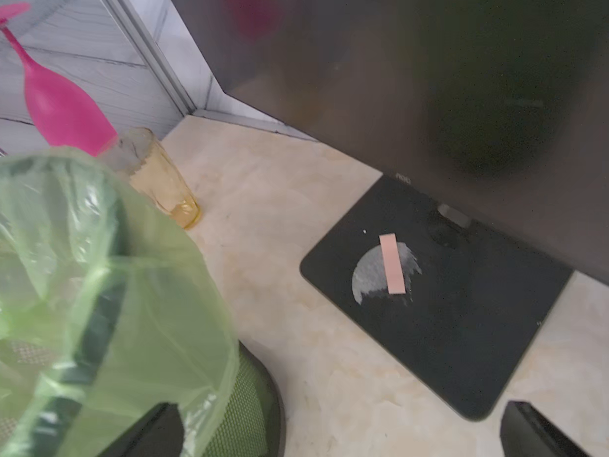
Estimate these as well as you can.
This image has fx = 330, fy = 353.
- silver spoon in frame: 0
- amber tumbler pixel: (162, 181)
